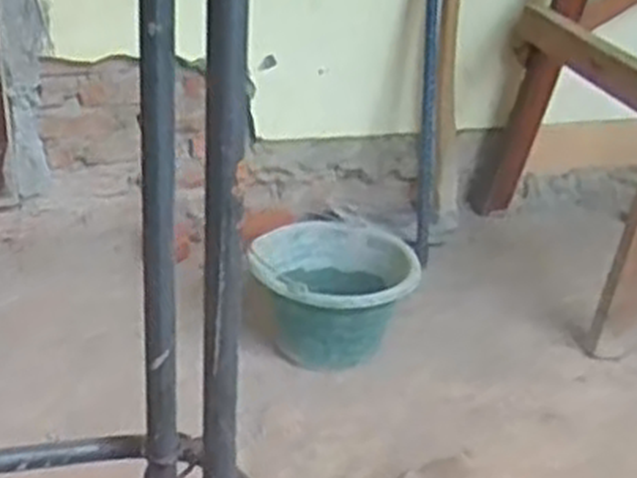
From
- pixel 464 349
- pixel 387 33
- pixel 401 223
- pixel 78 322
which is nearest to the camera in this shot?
pixel 78 322

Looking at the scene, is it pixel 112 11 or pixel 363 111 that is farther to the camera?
pixel 363 111

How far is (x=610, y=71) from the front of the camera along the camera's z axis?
1.468 m

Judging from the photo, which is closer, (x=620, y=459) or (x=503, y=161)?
(x=620, y=459)

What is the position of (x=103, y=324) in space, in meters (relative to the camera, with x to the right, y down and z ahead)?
(-0.322, 0.128, 1.384)

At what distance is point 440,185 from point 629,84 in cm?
46.9

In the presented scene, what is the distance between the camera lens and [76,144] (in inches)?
66.87

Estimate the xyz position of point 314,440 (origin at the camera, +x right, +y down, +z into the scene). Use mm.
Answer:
(-6, 287, 1334)

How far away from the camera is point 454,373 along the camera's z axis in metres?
1.491

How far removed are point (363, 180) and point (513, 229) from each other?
29.9 cm

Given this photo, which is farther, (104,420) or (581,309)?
(581,309)

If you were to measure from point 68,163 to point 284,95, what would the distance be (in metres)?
0.424

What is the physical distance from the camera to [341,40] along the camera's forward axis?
68.38 inches

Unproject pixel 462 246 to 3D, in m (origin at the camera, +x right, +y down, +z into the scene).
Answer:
(0.267, 0.014, 1.763)

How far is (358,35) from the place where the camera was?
173.4 cm

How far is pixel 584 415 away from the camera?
133.4 cm

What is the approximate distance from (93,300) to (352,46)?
2.252 feet

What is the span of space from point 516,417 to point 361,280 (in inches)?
12.54

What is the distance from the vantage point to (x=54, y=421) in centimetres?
128.0

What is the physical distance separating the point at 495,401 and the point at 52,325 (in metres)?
0.665

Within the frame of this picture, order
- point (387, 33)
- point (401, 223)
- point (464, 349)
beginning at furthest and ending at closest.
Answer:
point (401, 223)
point (387, 33)
point (464, 349)

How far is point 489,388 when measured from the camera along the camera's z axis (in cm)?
141.0

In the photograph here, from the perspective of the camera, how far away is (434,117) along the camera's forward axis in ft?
5.667
